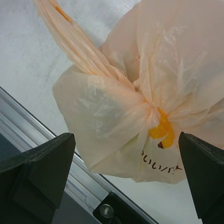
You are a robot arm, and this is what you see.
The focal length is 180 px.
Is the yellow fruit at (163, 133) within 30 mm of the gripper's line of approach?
No

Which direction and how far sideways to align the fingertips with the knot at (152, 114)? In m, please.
Right 0.028 m

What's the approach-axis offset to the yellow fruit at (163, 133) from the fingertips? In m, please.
0.020 m

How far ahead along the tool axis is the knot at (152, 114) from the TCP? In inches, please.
1.3 in

